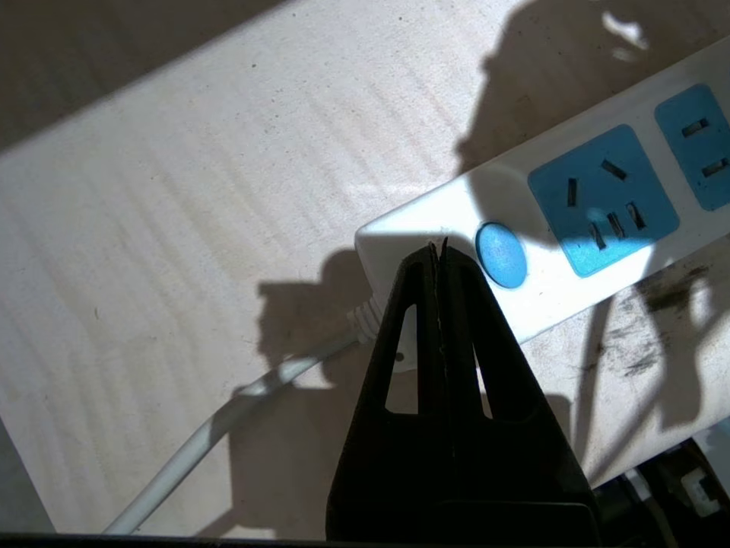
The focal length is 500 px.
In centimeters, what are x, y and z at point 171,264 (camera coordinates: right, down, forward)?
(-8.0, -0.4, 21.7)

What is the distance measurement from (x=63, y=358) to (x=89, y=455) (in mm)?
41

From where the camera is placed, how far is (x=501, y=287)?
160 millimetres

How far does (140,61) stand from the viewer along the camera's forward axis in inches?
8.54

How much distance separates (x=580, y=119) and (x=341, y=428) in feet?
0.47

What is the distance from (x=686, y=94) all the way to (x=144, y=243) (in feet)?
0.69

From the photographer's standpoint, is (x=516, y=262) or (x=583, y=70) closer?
(x=516, y=262)

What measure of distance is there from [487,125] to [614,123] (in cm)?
5.1

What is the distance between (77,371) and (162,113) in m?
0.11

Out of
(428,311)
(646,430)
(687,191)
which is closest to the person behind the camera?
(428,311)

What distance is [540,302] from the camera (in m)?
0.16

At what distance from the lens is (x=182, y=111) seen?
21.6 centimetres

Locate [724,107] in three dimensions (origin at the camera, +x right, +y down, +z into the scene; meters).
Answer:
(0.118, -0.054, 0.158)

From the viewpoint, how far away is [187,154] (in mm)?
216

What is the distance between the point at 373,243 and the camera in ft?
0.50

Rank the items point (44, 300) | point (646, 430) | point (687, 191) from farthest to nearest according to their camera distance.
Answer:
point (44, 300)
point (646, 430)
point (687, 191)

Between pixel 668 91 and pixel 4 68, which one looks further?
pixel 4 68

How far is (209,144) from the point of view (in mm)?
215

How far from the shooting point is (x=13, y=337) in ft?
0.72

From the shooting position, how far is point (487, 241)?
15.9cm

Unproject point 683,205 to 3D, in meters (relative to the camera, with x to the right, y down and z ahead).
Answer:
(0.105, -0.023, 0.159)

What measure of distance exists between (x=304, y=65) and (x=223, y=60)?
0.03 meters

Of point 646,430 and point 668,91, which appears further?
point 646,430
